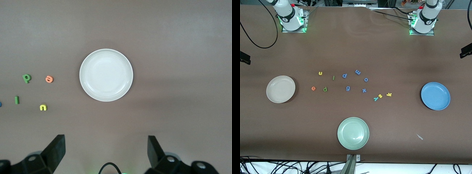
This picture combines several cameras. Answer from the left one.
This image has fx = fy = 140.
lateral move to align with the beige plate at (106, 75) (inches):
left 1.0
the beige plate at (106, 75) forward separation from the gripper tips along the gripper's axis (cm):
38.8
